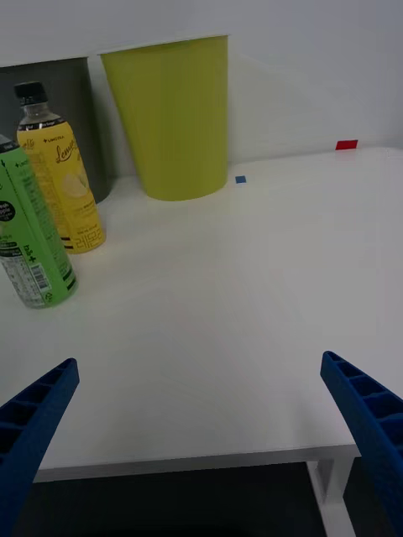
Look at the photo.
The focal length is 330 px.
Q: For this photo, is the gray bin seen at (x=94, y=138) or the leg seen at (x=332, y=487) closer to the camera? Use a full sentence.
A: For the gray bin seen at (x=94, y=138) versus the leg seen at (x=332, y=487), closer to the camera is the gray bin.
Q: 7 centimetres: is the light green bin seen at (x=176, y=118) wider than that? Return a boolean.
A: True
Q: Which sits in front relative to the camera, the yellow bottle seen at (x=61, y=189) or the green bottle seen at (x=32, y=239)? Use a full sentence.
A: Weighing the yellow bottle seen at (x=61, y=189) against the green bottle seen at (x=32, y=239) for camera distance, the nearer is the green bottle.
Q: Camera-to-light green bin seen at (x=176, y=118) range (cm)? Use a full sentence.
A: The camera is separated from the light green bin seen at (x=176, y=118) by 48.9 centimetres.
